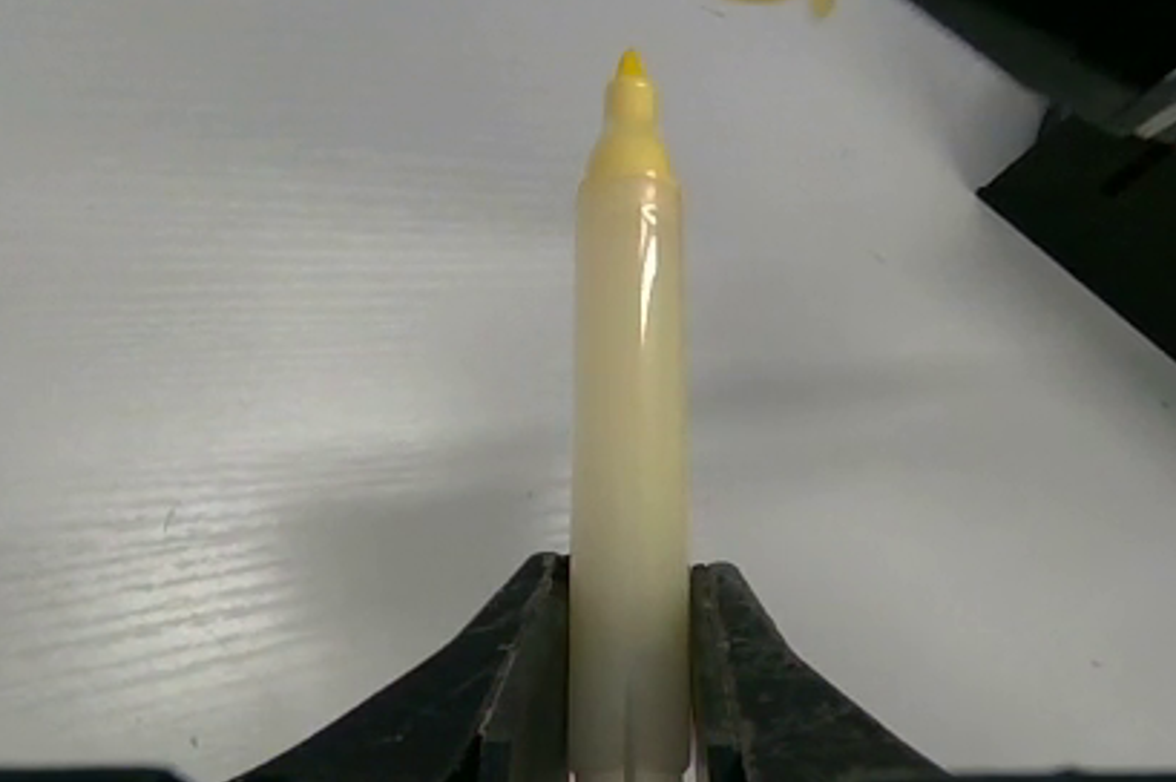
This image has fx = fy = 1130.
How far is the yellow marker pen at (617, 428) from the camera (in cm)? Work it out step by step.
Physical size: about 1.4 cm
Opposite edges: (576, 428), (685, 428)
Size in pixels = 685 - 576 = 109 px
Depth = focal length * physical size / size in pixels = 1130 * 1.4 / 109 = 14.5 cm
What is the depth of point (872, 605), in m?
0.324
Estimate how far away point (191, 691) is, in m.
0.227
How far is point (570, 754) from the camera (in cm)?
8.9
